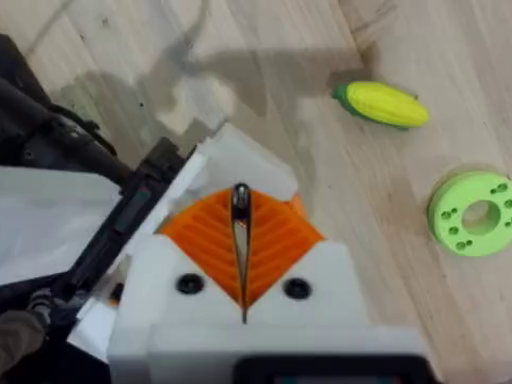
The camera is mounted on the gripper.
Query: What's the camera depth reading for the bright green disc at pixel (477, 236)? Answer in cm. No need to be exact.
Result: 39 centimetres
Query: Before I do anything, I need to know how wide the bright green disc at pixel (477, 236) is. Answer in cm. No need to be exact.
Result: 9 centimetres
